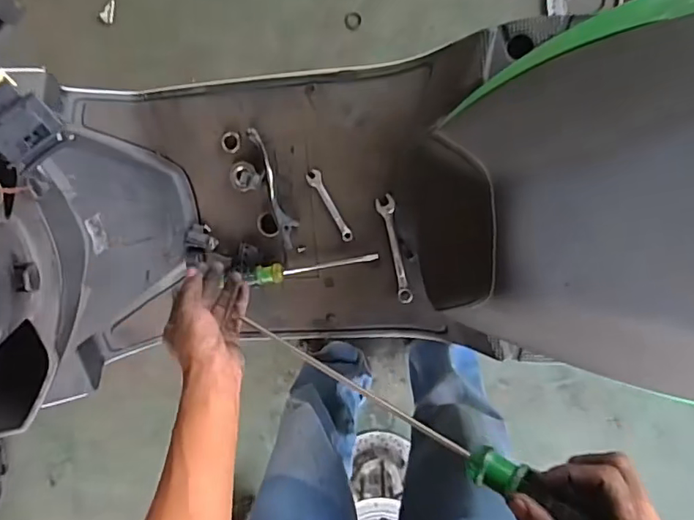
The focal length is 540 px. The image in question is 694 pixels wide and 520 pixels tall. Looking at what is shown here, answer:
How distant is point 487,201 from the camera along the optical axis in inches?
17.46

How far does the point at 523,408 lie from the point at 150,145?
1.01m

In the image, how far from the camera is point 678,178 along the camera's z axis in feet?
1.38

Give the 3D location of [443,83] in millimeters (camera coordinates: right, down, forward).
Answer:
(136, -252, 765)

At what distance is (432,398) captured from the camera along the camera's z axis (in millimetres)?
903

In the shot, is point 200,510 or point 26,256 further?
point 26,256

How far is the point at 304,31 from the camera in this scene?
1220 mm

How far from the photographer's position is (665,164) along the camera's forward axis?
1.370 feet

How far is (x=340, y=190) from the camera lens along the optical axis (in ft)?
2.71

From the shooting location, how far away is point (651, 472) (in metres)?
1.33

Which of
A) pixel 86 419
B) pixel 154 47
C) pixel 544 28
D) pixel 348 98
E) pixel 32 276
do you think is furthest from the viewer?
pixel 86 419

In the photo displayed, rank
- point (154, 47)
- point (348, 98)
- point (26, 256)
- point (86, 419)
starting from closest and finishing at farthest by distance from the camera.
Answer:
point (26, 256) < point (348, 98) < point (154, 47) < point (86, 419)

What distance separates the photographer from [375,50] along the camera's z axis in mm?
1207

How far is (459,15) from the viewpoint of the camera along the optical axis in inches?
45.69

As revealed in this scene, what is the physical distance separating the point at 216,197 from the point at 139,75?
598mm

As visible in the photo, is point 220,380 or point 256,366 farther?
point 256,366

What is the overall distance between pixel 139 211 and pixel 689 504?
1.39 metres

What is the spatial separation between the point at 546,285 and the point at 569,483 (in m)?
0.14

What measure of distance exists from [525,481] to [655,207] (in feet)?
0.75

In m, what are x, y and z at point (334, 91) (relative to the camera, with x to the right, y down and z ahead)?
(-0.020, -0.258, 0.810)

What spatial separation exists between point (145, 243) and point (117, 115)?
0.23 metres

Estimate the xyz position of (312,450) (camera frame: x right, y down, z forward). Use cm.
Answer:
(-5.2, 27.2, 79.3)

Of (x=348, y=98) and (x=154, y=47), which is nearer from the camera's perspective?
(x=348, y=98)
